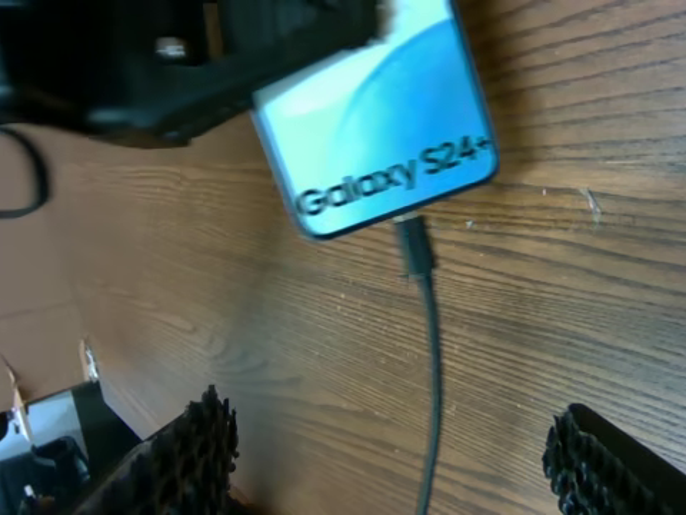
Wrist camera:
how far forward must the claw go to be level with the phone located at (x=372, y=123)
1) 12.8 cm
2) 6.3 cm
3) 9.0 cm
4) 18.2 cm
3) 9.0 cm
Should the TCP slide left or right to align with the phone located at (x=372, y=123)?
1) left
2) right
1) left
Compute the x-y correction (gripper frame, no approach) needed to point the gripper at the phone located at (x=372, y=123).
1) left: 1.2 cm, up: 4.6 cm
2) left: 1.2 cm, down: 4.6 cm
1) left: 1.2 cm, up: 4.6 cm
